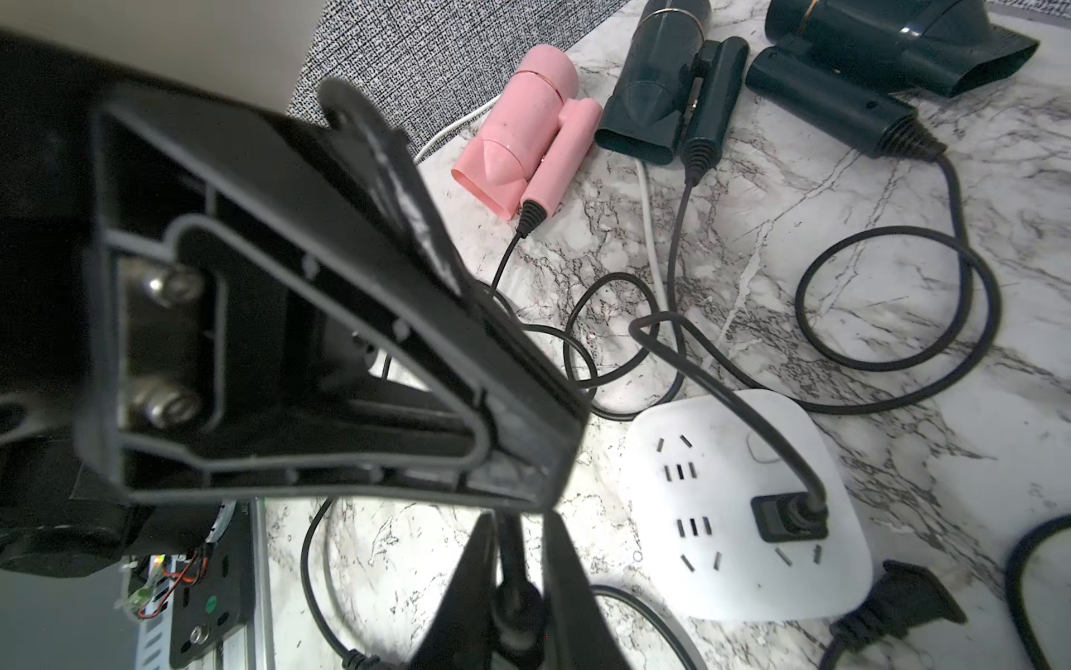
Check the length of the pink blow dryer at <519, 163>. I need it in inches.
6.3 in
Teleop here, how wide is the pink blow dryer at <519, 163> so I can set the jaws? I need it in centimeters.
9.6 cm
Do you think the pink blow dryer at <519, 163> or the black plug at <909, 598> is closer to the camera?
The black plug
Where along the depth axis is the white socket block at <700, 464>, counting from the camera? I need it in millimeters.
202 mm
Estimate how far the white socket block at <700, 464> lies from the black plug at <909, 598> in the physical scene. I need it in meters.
0.089 m
